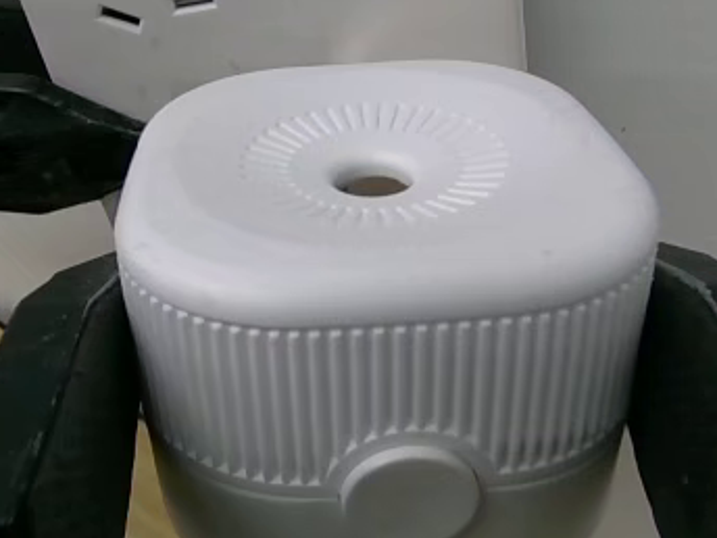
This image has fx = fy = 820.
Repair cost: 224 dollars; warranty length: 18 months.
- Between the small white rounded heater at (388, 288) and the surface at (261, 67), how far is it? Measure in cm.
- 7.8 centimetres
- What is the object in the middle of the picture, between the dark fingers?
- It is a white plastic device with a ribbed band around its sides and a hole in its top, possibly a small humidifier or heater.
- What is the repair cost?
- 224 dollars
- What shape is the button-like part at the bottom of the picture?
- Round, like a disc
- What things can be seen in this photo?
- A white ribbed device, dark gripper fingers, a pale slotted panel
